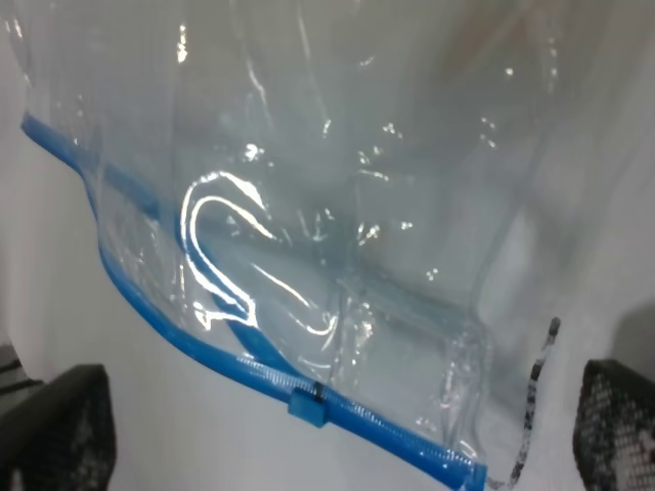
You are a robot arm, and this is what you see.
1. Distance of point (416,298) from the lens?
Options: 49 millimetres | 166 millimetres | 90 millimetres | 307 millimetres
166 millimetres
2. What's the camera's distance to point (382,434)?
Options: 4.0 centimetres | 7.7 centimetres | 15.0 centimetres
15.0 centimetres
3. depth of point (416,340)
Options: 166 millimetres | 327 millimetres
166 millimetres
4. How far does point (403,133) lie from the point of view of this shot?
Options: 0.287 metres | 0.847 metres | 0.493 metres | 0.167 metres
0.167 metres
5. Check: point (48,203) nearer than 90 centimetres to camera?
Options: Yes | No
Yes
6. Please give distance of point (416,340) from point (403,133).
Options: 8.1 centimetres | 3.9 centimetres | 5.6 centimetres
5.6 centimetres
